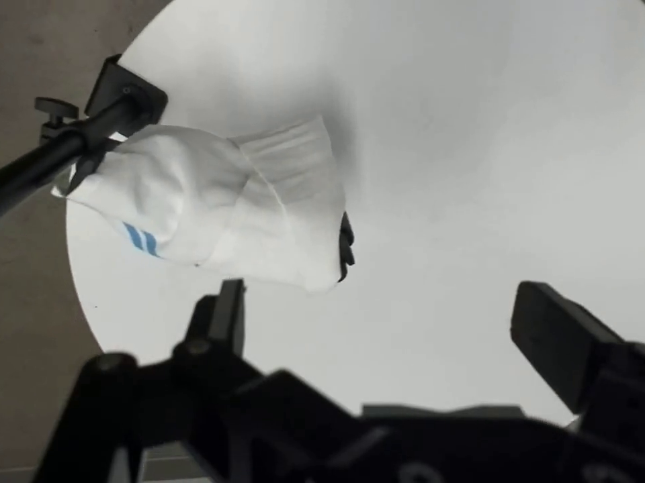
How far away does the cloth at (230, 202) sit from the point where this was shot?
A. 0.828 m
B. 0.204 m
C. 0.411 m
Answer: C
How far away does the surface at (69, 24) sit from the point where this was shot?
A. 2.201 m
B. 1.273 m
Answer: B
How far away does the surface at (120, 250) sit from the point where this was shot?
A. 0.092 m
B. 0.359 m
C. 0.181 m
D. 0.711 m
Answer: D
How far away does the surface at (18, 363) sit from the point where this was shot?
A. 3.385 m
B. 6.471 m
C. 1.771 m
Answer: C
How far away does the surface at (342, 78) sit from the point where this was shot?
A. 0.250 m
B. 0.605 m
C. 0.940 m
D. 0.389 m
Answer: B
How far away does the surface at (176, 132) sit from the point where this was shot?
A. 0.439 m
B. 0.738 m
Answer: A
